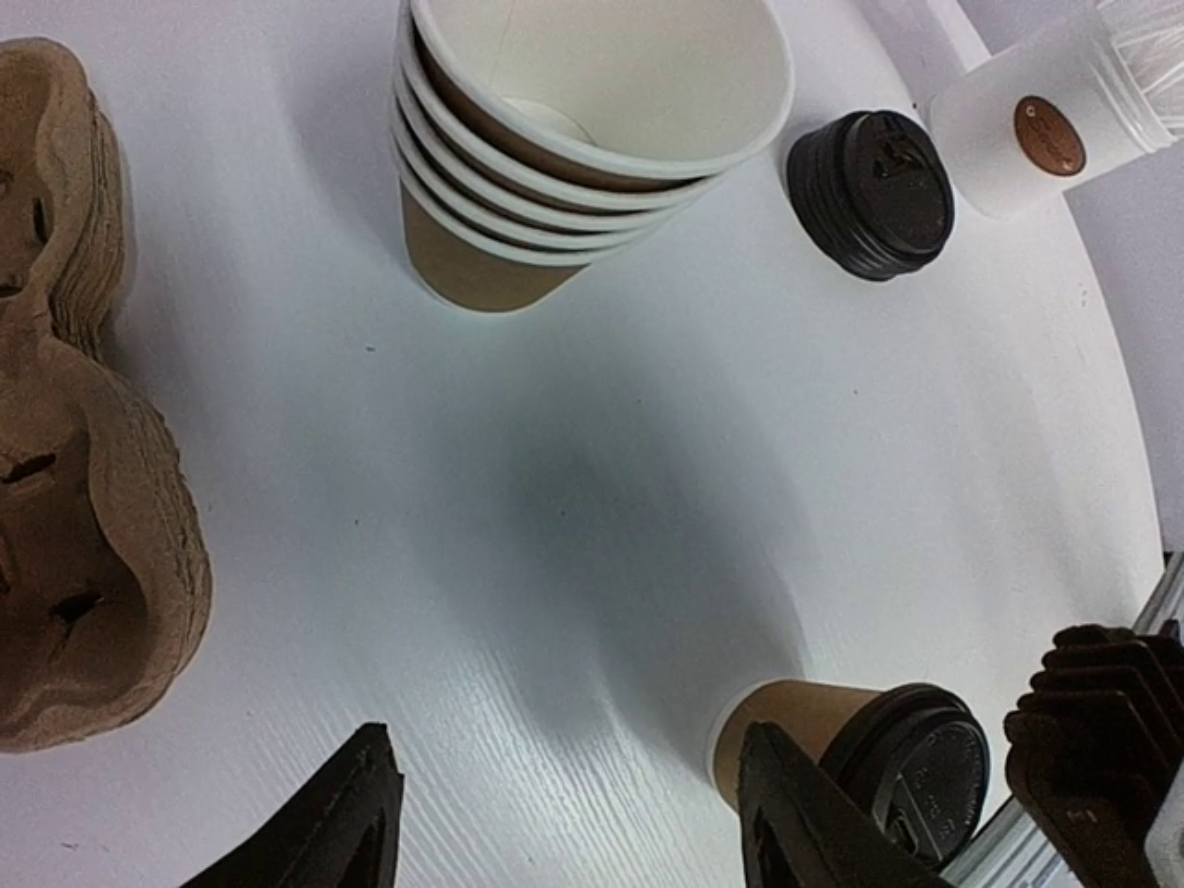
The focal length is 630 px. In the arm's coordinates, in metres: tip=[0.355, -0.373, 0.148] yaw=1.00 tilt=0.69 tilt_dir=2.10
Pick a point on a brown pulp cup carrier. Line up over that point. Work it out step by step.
Brown pulp cup carrier: pixel (104, 565)
Going straight down, the gripper lands at: (442, 631)
Offset right in the image: about -0.116 m
Offset up in the image: about 0.021 m
Image right, in the arm's axes = (cos(yaw), sin(yaw)) = (cos(1.00), sin(1.00)) = (0.540, 0.841)
Image up, in the arm's axes = (-sin(yaw), cos(yaw)) = (-0.841, 0.540)
Move = offset right * image right + offset up * image up = -0.116 * (0.540, 0.841) + 0.021 * (-0.841, 0.540) = (-0.080, -0.086) m
Goal = tip + move = (0.355, -0.373) + (-0.080, -0.086) = (0.275, -0.459) m
Length of the move = sqrt((-0.080)^2 + (-0.086)^2) = 0.117 m
Lined up before moving (within 0.02 m)? 0.117 >= 0.02, so no
